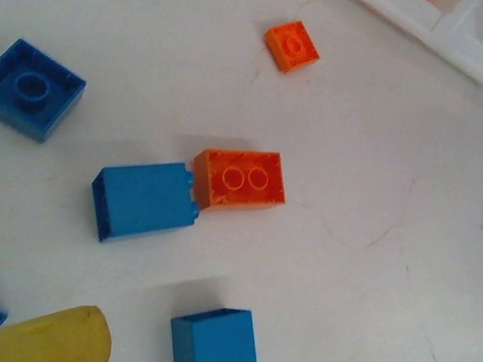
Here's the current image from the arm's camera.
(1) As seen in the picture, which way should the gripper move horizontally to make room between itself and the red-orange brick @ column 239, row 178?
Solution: Right.
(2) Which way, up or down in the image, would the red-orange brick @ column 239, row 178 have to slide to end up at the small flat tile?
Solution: Up.
